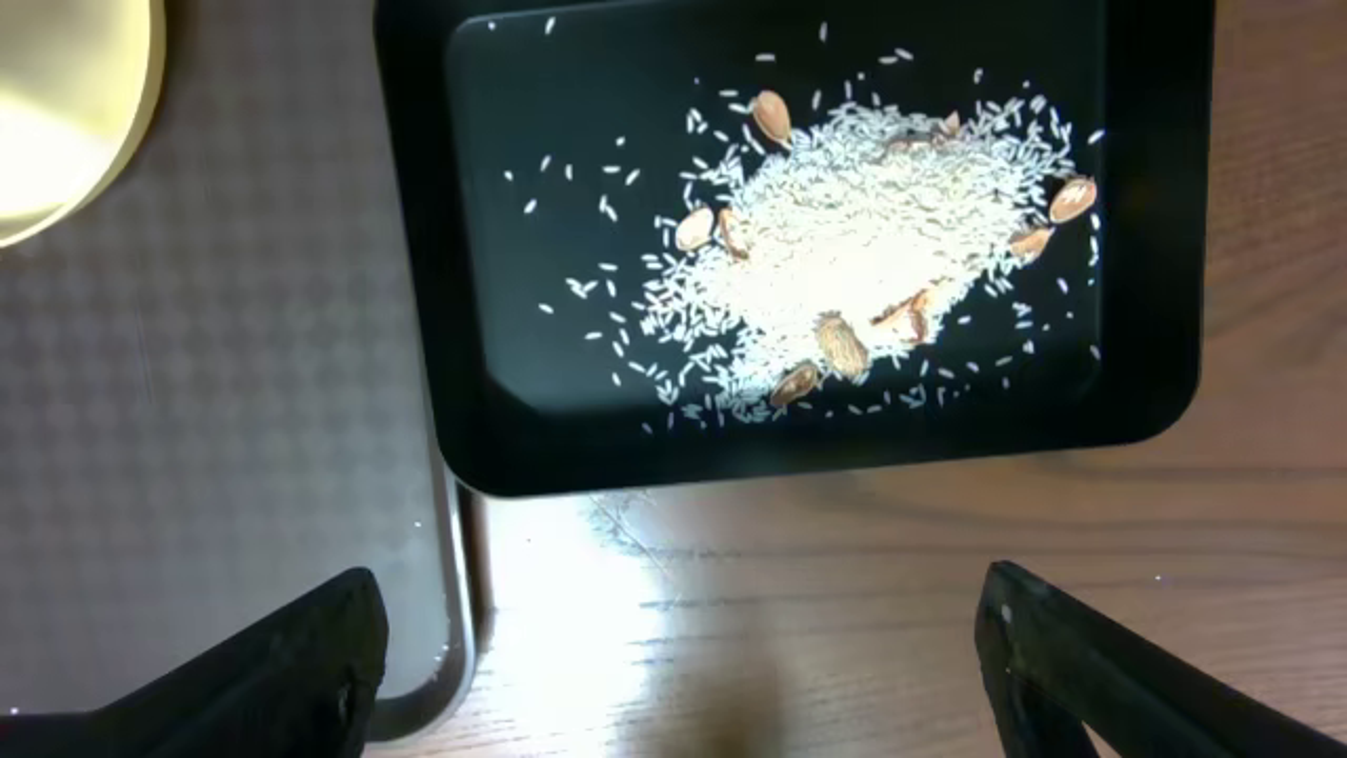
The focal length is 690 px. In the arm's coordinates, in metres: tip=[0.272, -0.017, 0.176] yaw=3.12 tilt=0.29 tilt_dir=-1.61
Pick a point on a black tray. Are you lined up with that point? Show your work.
Black tray: at (508, 93)
Spot straight below the gripper: (667, 400)
Offset right in the image ~ -0.061 m
Offset up in the image ~ 0.120 m
Image right, in the arm's axes = (cos(yaw), sin(yaw)) = (cos(3.12), sin(3.12)) = (-1.000, 0.022)
Image up, in the arm's axes = (-sin(yaw), cos(yaw)) = (-0.022, -1.000)
Move = offset right * image right + offset up * image up = -0.061 * (-1.000, 0.022) + 0.120 * (-0.022, -1.000) = (0.058, -0.121) m
New position = tip + move = (0.272, -0.017) + (0.058, -0.121) = (0.330, -0.138) m
Distance to move = sqrt(0.058**2 + (-0.121)**2) = 0.134 m
Lined up (within 0.02 m)? 0.134 >= 0.02, so no
